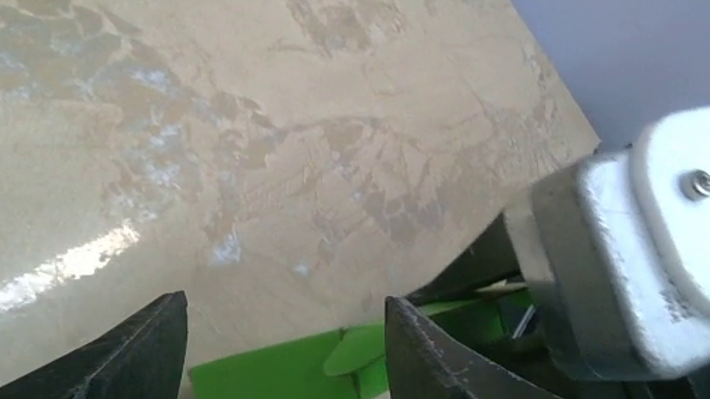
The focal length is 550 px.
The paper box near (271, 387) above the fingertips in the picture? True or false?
False.
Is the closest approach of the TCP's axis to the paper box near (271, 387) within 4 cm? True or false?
False.
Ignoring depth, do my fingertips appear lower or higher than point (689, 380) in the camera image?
Higher.
